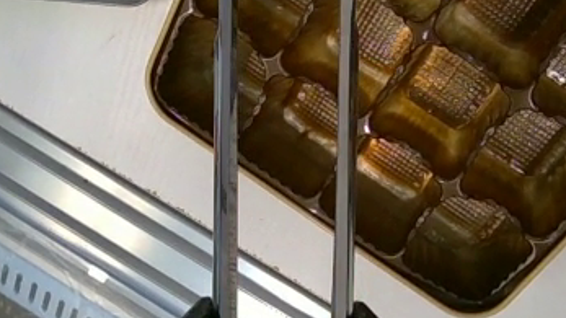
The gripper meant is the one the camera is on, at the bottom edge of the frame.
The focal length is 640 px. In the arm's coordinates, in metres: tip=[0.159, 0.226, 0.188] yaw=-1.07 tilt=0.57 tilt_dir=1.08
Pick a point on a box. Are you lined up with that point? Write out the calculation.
Box: pixel (455, 108)
Where the gripper would land: (394, 160)
Error right in the picture ≈ 0.021 m
Error up in the picture ≈ 0.020 m
Picture right, in the arm's axes = (cos(yaw), sin(yaw)) = (cos(-1.07), sin(-1.07)) = (0.480, -0.877)
Picture up, in the arm's axes = (-sin(yaw), cos(yaw)) = (0.877, 0.480)
Move = error right * picture right + error up * picture up = 0.021 * (0.480, -0.877) + 0.020 * (0.877, 0.480) = (0.028, -0.009) m
Goal = tip + move = (0.159, 0.226) + (0.028, -0.009) = (0.187, 0.217) m
Length of the move = sqrt(0.028^2 + (-0.009)^2) = 0.029 m
Lined up (within 0.02 m)? 0.029 >= 0.02, so no
